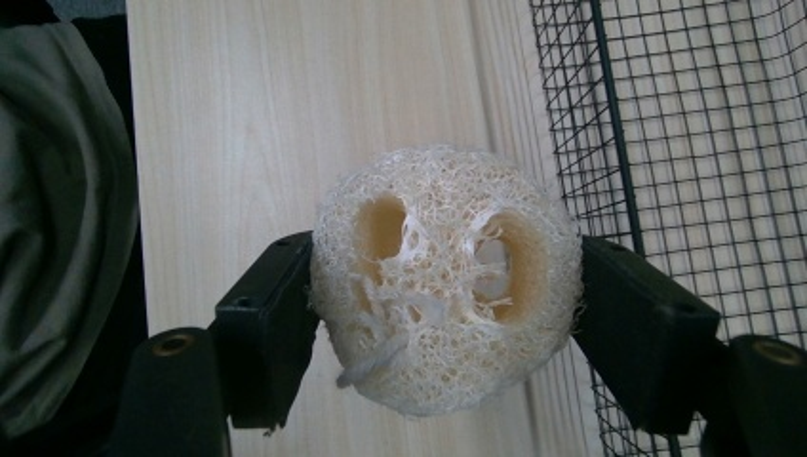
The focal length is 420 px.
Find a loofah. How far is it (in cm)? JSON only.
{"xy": [446, 286], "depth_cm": 8.1}
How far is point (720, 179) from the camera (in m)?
0.24
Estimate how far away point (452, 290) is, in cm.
8.1
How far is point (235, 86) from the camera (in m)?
0.25
